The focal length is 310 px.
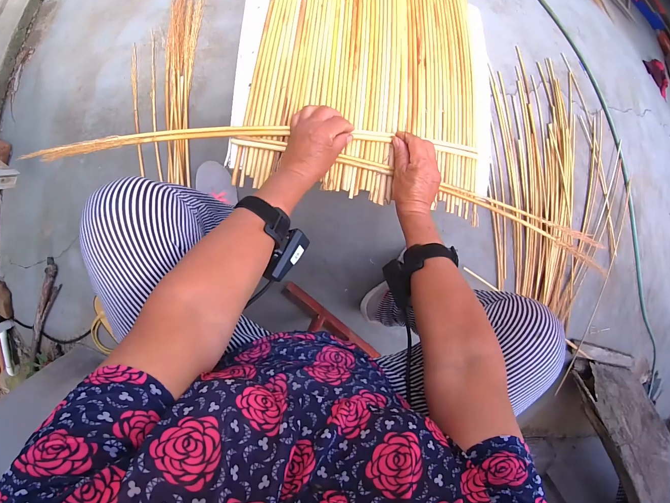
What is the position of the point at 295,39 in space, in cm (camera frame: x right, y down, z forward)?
(-4.5, -33.8, 41.1)

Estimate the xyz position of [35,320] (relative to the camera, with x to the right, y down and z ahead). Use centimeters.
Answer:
(-94.8, 20.2, 63.1)

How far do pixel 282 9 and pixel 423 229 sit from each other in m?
0.415

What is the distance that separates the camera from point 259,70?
1.375ft

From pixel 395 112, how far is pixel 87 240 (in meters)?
0.451

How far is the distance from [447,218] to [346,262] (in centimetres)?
27.7

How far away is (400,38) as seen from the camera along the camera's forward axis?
1.401ft

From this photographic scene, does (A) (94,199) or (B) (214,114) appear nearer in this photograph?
(A) (94,199)

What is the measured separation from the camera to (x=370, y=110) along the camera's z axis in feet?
1.459

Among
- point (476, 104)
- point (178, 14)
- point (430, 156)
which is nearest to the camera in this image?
point (430, 156)

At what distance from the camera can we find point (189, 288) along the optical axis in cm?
25.2

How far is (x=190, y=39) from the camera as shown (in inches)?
22.86

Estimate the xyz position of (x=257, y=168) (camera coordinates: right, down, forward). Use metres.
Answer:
(-0.112, -0.126, 0.444)

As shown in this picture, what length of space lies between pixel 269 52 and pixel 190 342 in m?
0.436

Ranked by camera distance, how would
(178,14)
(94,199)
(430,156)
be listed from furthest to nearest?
(178,14) → (430,156) → (94,199)

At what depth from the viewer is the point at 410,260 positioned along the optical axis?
390mm

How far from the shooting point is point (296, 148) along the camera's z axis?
1.256 ft

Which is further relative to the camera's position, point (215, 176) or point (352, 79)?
point (215, 176)

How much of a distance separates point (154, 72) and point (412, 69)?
603 mm

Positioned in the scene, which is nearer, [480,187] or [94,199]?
[94,199]

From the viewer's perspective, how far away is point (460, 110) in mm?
461

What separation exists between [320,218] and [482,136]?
0.421m

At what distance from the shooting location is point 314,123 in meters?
0.383
